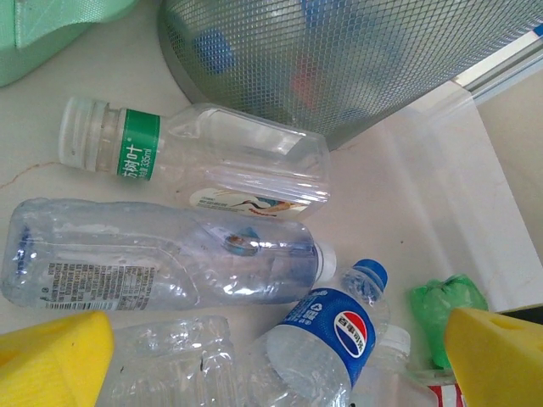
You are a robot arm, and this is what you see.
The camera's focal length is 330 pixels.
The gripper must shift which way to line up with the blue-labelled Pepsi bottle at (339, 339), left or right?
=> right
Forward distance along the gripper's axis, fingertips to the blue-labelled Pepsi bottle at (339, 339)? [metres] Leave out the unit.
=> 0.06
